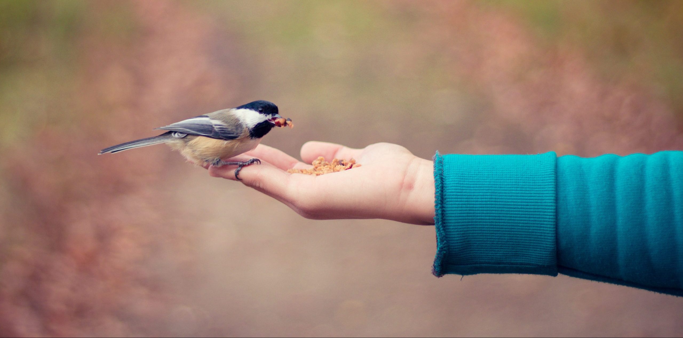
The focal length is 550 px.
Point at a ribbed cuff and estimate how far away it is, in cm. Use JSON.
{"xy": [495, 214], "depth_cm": 37.5}
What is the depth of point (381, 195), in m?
0.41
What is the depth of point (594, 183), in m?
0.37
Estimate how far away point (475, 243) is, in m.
0.38
